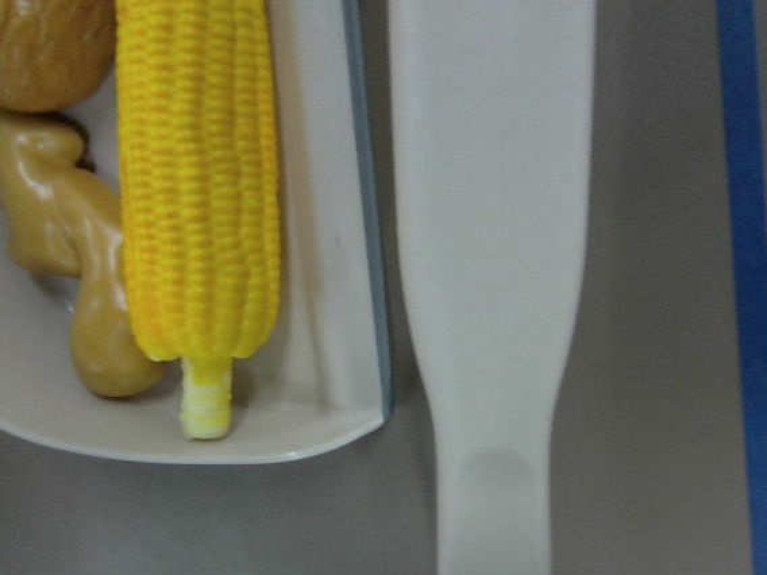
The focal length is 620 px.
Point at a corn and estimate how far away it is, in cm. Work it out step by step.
Pixel: (199, 169)
Endpoints: (123, 220), (278, 215)
Size in pixels = √((278 - 123)² + (220 - 215)²) = 155 px
Actual size ≈ 4.8 cm
Distance = focal length × actual size / size in pixels = 620 × 4.8 / 155 = 19.2 cm
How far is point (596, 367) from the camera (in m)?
0.205
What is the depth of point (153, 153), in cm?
19.0
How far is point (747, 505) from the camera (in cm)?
19.8
